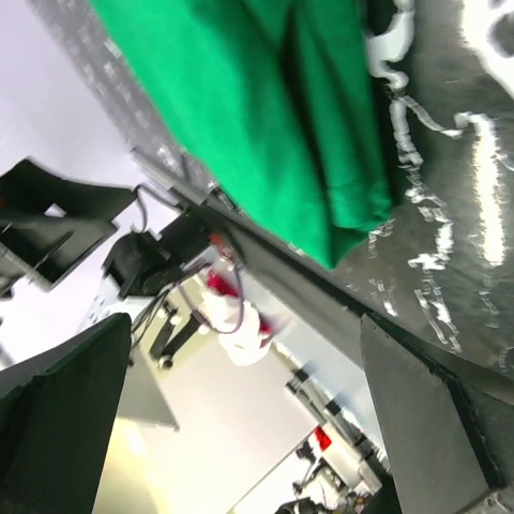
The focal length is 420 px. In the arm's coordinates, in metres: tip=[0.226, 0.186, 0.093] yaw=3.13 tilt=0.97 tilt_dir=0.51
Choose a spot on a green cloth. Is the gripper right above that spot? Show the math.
Green cloth: pixel (258, 82)
Going straight down, the gripper lands at: (413, 182)
Offset right in the image ~ -0.046 m
Offset up in the image ~ 0.041 m
Image right, in the arm's axes = (cos(yaw), sin(yaw)) = (cos(3.13), sin(3.13)) = (-1.000, 0.012)
Image up, in the arm's axes = (-sin(yaw), cos(yaw)) = (-0.012, -1.000)
Move = offset right * image right + offset up * image up = -0.046 * (-1.000, 0.012) + 0.041 * (-0.012, -1.000) = (0.046, -0.042) m
Goal = tip + move = (0.226, 0.186) + (0.046, -0.042) = (0.272, 0.144) m
Length of the move = sqrt(0.046**2 + (-0.042)**2) = 0.062 m
Lined up (within 0.02 m)? 0.062 >= 0.02, so no
